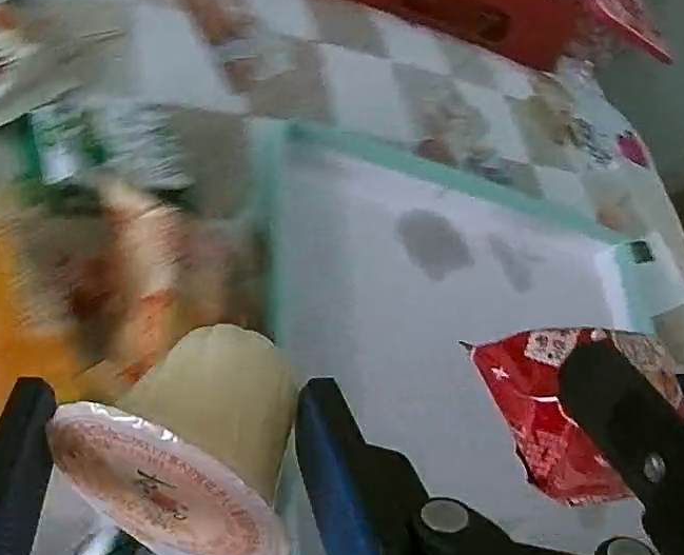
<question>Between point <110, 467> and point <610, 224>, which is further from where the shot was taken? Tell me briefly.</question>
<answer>point <610, 224></answer>
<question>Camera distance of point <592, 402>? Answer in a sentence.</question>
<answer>It's roughly 0.144 m from the lens.</answer>
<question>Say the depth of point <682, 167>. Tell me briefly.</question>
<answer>Close to 1.656 m.</answer>
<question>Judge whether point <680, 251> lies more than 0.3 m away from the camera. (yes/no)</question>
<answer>yes</answer>
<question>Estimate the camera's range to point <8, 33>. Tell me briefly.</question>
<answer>Roughly 0.254 m from the viewpoint.</answer>
